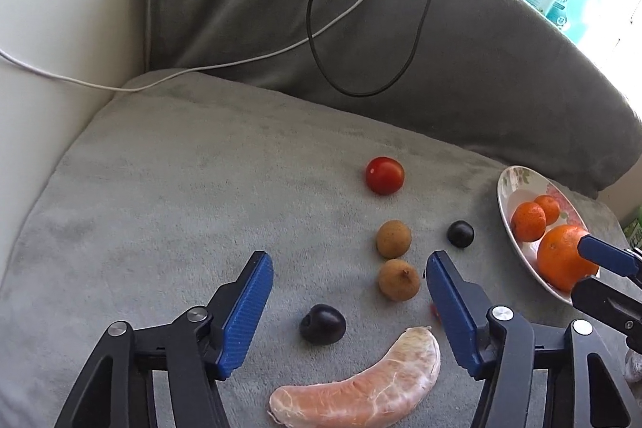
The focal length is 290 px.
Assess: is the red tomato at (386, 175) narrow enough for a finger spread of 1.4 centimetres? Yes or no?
no
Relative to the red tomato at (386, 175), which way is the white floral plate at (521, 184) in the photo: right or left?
right
